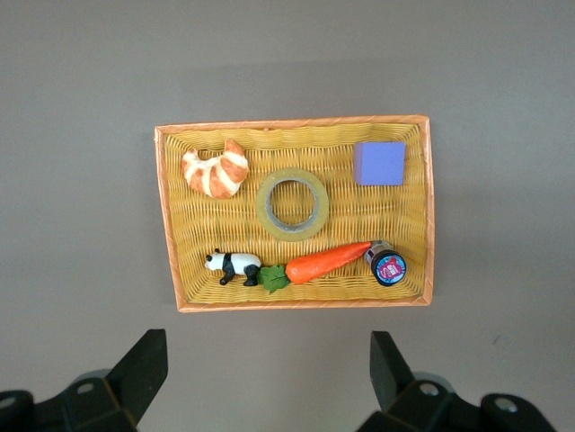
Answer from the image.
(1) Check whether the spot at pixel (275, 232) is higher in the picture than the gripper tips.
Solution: Yes.
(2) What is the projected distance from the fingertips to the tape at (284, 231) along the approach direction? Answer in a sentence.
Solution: Along the tool axis, the tape sits beyond the tool tip by 36.9 cm.
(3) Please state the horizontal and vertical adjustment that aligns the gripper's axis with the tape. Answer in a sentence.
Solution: The lateral and vertical move bringing the gripper in line with the tape is 0.0 cm right and 1.2 cm up.
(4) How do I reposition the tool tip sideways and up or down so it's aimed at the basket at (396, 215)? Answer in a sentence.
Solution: The lateral and vertical move bringing the gripper in line with the basket is 18.1 cm right and 3.4 cm up.
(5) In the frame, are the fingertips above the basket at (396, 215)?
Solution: No.
